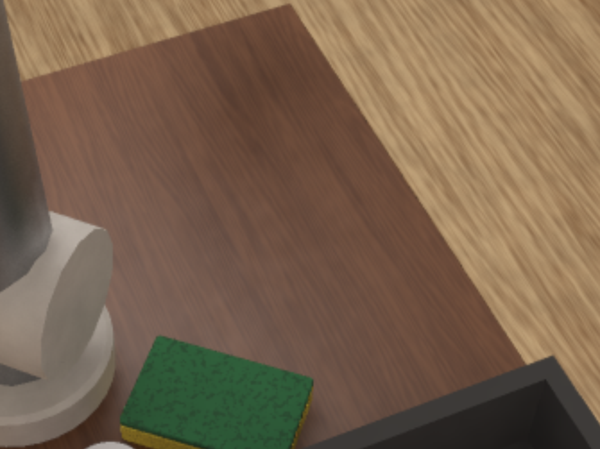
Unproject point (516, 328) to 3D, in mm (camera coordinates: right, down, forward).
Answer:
(282, 136, 1874)

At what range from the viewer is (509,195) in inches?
79.44

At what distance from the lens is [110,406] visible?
0.958 meters

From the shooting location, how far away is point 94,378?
36.74 inches

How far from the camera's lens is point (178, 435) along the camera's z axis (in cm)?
91.8

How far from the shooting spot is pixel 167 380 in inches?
37.19

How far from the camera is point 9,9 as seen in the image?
222.9cm

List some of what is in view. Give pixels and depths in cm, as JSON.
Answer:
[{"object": "sponge", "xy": [215, 406], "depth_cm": 93.3}]

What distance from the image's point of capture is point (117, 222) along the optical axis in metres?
1.060

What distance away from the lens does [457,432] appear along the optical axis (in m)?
0.898
